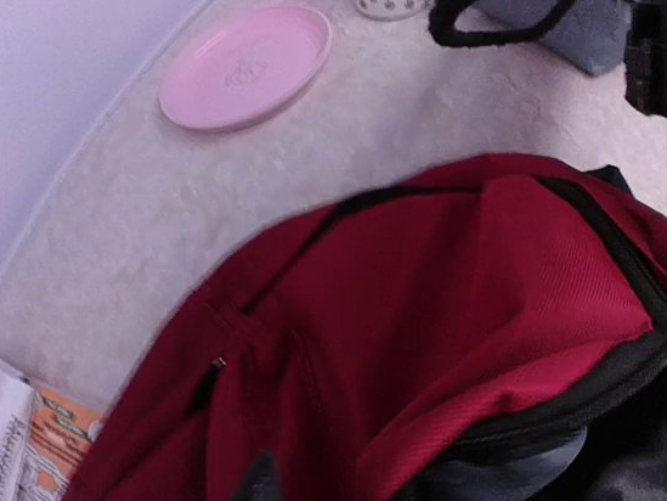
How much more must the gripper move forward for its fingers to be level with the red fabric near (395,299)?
156 millimeters
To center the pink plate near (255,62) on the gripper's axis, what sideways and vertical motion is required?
left by 76 millimeters; up by 92 millimeters
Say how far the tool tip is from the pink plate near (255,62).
444 millimeters
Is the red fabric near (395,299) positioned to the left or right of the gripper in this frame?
right
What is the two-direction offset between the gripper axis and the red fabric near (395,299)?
right by 41 millimeters; down by 46 millimeters
